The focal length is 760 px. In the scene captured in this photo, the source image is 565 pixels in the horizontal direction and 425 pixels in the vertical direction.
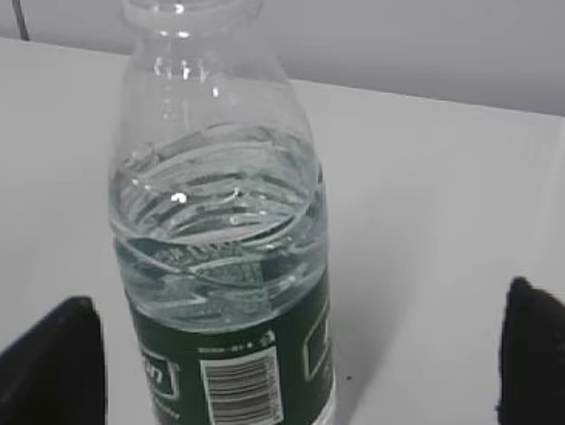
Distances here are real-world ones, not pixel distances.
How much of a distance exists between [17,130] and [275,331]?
0.320m

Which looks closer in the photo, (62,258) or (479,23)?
(62,258)

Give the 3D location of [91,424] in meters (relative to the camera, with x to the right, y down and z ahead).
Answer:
(-0.028, 0.031, 0.115)

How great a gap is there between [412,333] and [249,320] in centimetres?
12.5

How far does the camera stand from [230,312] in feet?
0.667

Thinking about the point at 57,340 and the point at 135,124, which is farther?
the point at 135,124

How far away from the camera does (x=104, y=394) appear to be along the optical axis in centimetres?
12.1

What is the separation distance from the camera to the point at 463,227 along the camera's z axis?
36.7 centimetres

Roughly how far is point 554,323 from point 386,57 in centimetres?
41.3

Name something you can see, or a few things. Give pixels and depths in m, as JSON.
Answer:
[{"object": "bottle", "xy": [223, 235], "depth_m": 0.197}]

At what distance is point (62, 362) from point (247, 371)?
117mm

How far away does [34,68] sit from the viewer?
548mm

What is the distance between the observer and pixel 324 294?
0.752 ft

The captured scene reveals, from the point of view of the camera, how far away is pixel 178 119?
19.4 centimetres

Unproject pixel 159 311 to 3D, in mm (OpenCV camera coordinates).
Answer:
(-33, 26, 206)

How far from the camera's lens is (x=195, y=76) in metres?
0.187

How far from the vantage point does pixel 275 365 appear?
21.7cm

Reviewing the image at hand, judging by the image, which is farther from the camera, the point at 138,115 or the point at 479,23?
the point at 479,23
